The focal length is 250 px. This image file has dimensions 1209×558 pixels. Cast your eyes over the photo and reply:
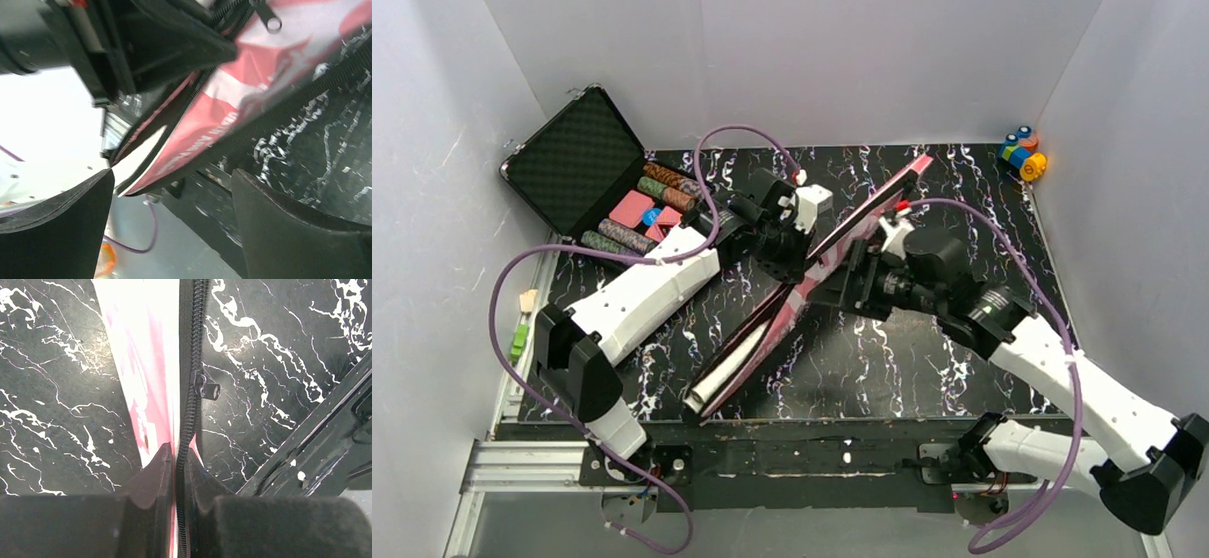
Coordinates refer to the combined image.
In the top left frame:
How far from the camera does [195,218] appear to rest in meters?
0.512

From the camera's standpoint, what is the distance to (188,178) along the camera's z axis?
526mm

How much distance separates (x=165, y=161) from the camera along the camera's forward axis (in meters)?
0.273

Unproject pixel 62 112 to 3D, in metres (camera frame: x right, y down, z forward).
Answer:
(-0.356, -0.079, 0.705)

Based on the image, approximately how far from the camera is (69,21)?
10.8 cm

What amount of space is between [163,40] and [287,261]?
0.131 m

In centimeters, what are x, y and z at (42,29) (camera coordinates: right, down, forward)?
(-7.2, -5.5, 12.2)

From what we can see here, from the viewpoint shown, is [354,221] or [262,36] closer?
[262,36]

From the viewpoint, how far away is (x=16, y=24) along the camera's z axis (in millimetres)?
120

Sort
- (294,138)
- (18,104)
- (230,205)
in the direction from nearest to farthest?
(294,138)
(230,205)
(18,104)

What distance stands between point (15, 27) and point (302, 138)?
0.329m

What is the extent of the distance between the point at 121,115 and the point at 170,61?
589 mm

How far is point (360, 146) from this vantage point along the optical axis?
0.292m

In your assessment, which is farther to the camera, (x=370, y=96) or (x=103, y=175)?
(x=370, y=96)

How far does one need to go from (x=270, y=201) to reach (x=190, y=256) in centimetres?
49.1

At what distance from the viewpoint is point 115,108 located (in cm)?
74.9

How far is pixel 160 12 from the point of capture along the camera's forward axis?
5.15 inches
